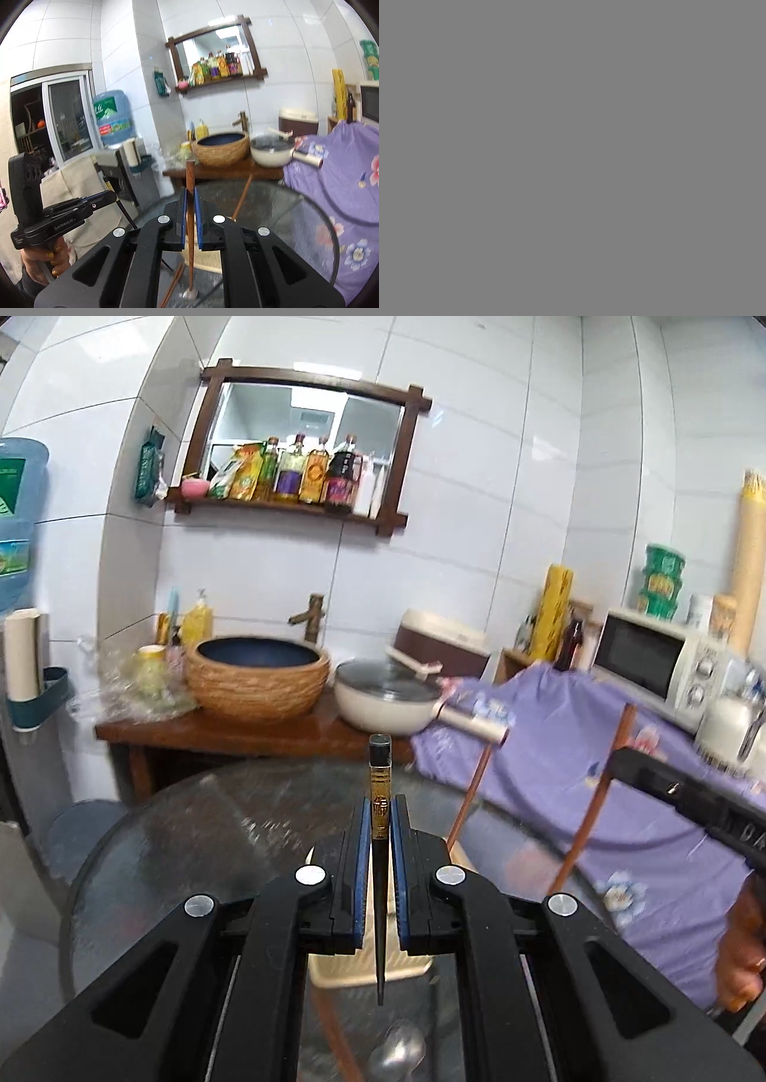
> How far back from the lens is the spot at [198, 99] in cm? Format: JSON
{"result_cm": 119.4}
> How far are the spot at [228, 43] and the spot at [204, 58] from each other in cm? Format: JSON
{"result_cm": 24.7}
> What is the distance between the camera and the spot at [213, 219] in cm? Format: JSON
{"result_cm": 7.8}
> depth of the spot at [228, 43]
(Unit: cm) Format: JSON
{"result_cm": 89.4}
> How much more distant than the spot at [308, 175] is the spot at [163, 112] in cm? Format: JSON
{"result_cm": 53.1}
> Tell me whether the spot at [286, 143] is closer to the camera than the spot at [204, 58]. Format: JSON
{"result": true}
